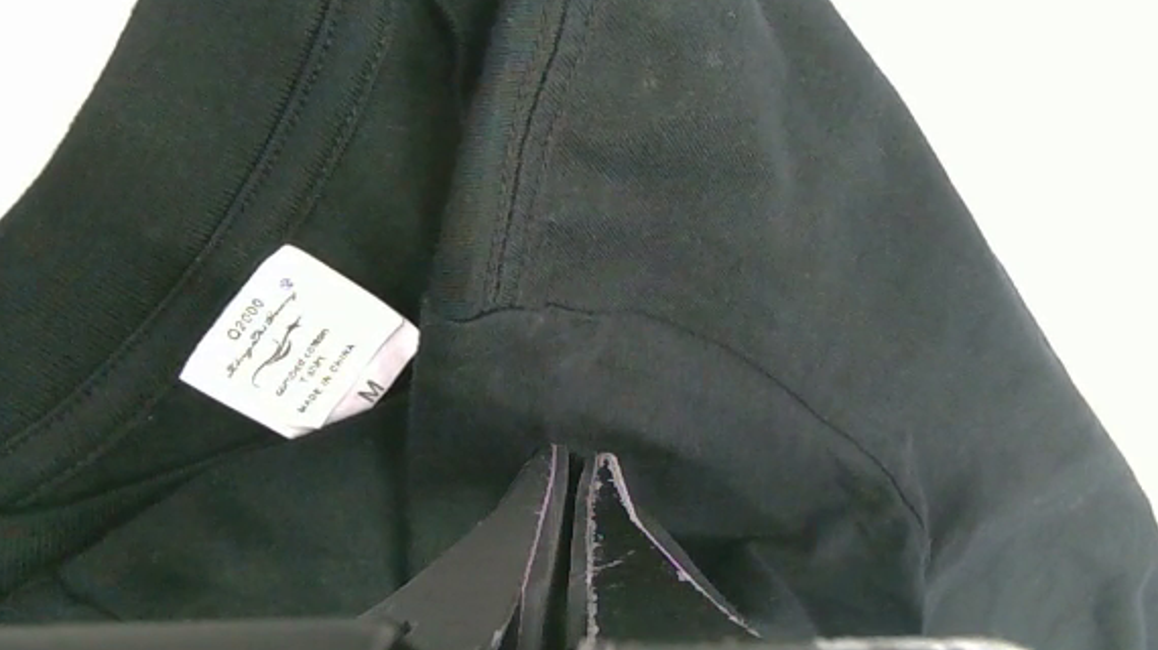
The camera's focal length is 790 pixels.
Find the distance between the small white neck label and the camera. Tell me briefly.
14 cm, roughly.
The small white neck label: how wide? Tell me briefly.
Best guess: 3 cm.
